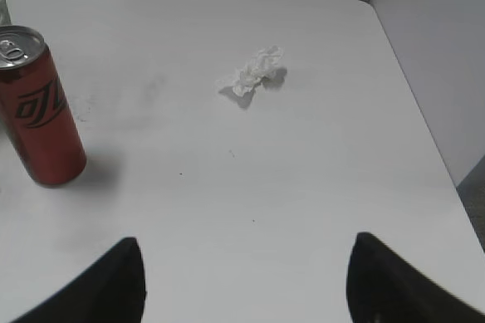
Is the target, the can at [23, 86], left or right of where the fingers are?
left

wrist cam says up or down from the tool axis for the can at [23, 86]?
up

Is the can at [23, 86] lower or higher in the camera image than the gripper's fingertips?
higher

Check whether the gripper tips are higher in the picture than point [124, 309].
yes

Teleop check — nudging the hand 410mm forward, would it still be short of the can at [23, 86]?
no

